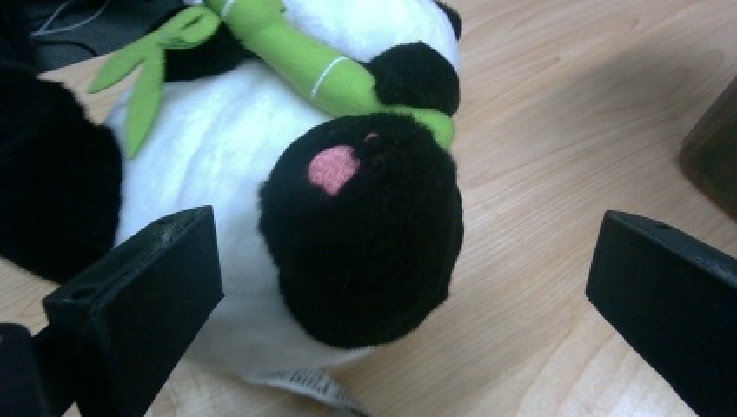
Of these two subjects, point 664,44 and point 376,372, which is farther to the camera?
point 664,44

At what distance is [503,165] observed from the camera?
0.770 feet

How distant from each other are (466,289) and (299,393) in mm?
94

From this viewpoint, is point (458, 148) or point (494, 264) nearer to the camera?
point (494, 264)

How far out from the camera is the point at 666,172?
0.759ft

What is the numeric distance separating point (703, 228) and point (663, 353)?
0.19m

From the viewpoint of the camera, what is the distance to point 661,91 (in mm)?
273

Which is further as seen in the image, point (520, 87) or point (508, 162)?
point (520, 87)

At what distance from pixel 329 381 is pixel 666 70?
0.33 metres

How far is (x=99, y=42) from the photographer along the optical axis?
136.9 centimetres

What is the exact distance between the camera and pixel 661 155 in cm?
23.9

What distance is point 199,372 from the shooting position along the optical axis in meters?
0.17

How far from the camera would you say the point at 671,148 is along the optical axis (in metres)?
0.24

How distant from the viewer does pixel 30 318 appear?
18.5 cm

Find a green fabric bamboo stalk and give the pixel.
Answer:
(296,54)

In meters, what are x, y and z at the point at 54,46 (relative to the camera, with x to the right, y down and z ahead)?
(-1.135, -0.590, 1.355)

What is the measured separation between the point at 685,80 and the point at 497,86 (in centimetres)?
14.2

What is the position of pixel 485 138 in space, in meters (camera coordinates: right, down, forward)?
(0.077, -0.047, 0.247)
